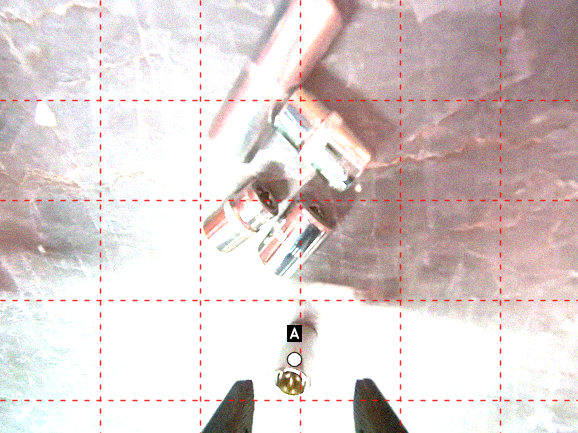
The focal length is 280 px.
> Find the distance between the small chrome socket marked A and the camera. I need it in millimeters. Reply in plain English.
111 millimetres or so.
